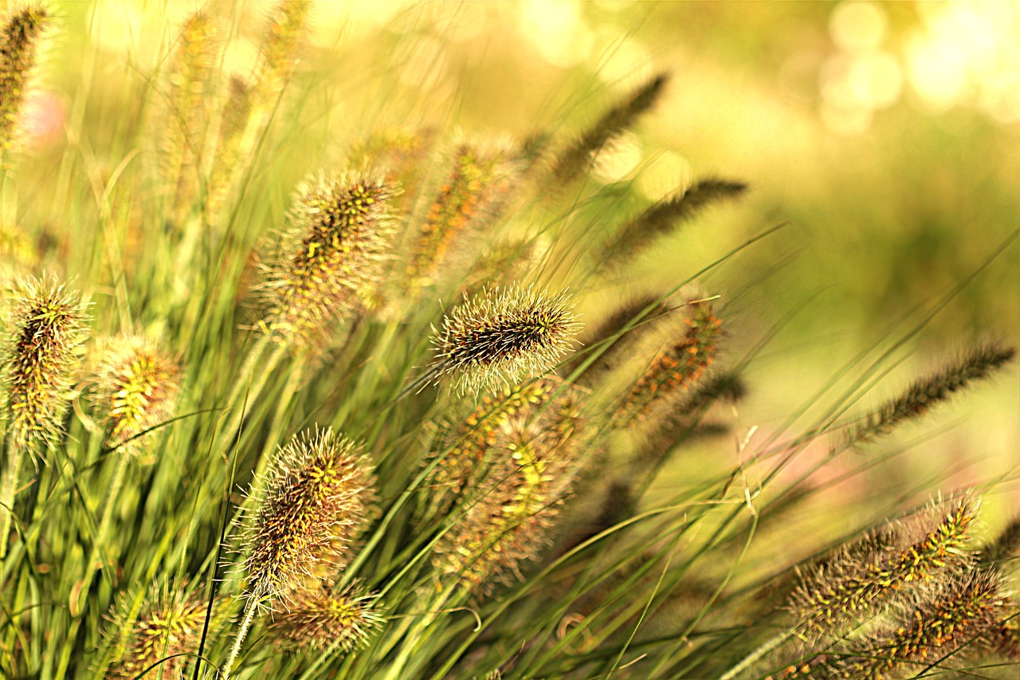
The spot at pixel 468,536 is how far from the feathery plume at 512,487 (millimeters)? Tell me briefly.
I get 27 millimetres.
depth from camera for the feathery plume at 512,487
Measure in millimeters. Tell me briefly.
480 millimetres, roughly.
Work out how far the spot at pixel 634,244 is from the camera's viewpoint. Measure in millimeters. Tell me briefly.
Its depth is about 589 millimetres.
Give me the depth of the spot at pixel 468,536. Measure in millimeters. Tell me briefly.
The spot at pixel 468,536 sits about 485 millimetres away.
Say the depth of the spot at pixel 511,273. Measure in millimeters. Tell me briefly.
I'd estimate 596 millimetres.
